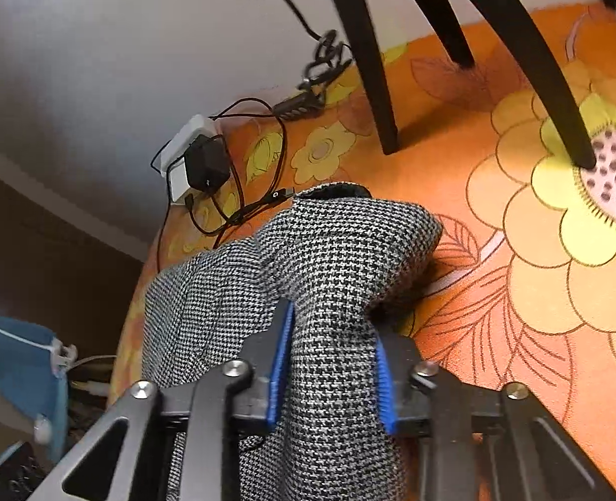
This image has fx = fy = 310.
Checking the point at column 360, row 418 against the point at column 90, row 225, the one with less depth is the point at column 360, row 418.
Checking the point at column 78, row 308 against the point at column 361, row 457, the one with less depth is the point at column 361, row 457.
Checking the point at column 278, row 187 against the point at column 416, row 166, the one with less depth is the point at column 416, row 166.
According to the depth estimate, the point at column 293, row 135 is 0.25 m from the camera.
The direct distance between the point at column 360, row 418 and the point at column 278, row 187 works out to 0.19 m.
